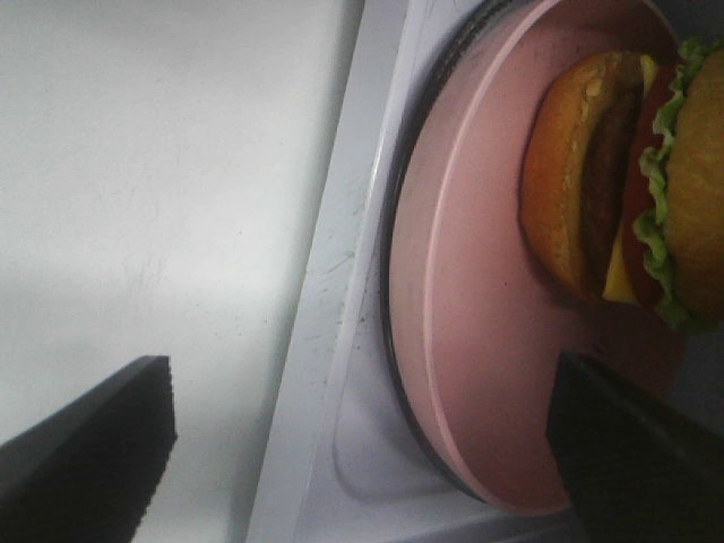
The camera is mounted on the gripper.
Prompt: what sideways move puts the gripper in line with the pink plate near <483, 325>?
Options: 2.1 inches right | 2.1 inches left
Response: 2.1 inches right

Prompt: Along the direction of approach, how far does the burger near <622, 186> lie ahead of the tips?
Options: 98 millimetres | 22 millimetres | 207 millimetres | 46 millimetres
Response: 98 millimetres

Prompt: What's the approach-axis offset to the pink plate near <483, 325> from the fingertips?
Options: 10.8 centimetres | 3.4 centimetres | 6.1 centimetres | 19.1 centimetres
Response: 10.8 centimetres

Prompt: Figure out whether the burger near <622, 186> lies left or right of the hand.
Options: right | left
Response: right

